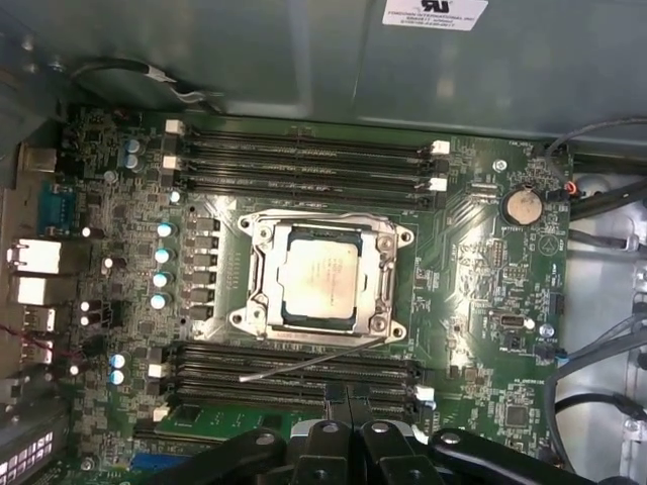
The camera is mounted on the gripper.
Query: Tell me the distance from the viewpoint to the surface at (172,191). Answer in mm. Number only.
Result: 232
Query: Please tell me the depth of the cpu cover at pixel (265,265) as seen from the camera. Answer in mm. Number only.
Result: 230
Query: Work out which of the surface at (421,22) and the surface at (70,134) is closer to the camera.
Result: surface at (421,22)
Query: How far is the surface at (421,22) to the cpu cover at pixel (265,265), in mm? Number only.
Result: 145
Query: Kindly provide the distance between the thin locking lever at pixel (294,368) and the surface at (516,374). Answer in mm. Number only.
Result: 130
